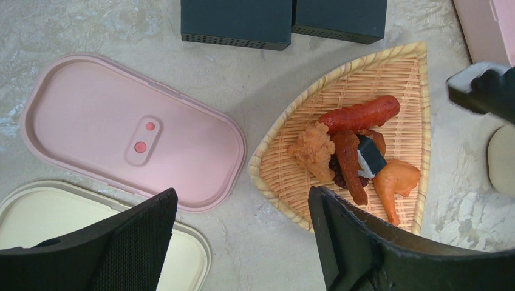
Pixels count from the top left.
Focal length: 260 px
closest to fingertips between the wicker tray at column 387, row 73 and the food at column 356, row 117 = The food
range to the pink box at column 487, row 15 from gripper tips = 335 millimeters
